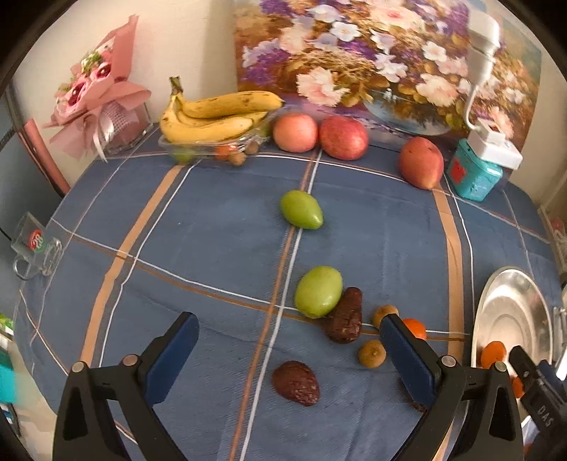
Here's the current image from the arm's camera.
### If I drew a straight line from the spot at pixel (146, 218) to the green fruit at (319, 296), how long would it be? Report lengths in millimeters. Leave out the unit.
270

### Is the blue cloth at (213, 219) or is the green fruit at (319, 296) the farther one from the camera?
blue cloth

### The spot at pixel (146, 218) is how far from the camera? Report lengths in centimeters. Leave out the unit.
27.5

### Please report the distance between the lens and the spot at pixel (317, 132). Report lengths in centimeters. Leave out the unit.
31.0

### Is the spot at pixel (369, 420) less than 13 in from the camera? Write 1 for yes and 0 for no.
1

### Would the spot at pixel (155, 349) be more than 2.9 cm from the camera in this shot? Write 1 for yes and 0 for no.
1

